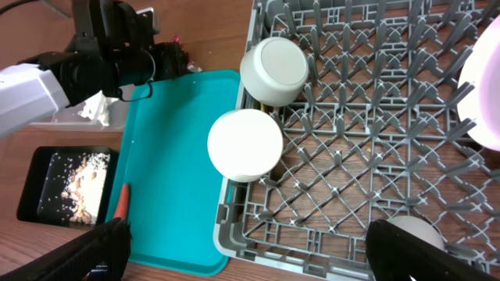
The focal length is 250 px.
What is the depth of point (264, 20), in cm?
50.5
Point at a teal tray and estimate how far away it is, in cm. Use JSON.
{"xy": [167, 170], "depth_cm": 54.5}
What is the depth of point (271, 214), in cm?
41.6
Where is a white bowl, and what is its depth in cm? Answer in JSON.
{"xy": [273, 66], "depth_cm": 39.5}
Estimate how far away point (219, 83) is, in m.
0.558
